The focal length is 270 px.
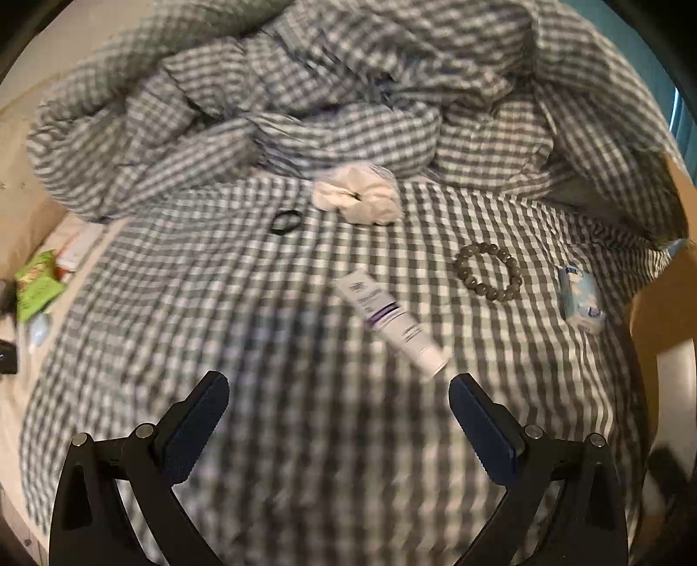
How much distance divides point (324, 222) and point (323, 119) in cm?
16.5

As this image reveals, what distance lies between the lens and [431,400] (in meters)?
0.169

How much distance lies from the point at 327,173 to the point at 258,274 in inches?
4.90

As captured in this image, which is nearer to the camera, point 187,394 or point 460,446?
point 460,446

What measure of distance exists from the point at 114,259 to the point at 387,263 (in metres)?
0.342

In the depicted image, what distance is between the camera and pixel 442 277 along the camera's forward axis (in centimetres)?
23.5

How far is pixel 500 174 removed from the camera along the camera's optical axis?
28.4 cm

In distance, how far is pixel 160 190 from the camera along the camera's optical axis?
314 mm

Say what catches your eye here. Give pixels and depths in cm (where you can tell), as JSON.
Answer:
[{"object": "black hair tie", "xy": [285, 222]}, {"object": "white scrunchie", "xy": [355, 198], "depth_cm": 26.6}, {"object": "bead bracelet", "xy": [488, 279]}, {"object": "crumpled checked duvet", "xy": [305, 87], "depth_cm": 26.3}, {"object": "blue tissue pack", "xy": [582, 301]}, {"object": "white cream tube", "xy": [390, 322], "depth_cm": 19.7}]

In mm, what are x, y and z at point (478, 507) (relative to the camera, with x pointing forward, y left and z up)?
(118, -92, -138)

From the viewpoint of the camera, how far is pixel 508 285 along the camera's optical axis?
227mm

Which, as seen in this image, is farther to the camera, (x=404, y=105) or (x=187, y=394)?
(x=404, y=105)

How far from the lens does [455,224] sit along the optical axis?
276 mm

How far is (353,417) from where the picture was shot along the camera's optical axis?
0.165m

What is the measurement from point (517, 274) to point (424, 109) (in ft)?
0.744

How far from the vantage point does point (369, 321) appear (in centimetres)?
20.5

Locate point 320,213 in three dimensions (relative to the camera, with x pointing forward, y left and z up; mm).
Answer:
(289, 21, 94)

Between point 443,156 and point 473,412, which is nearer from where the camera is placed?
point 473,412
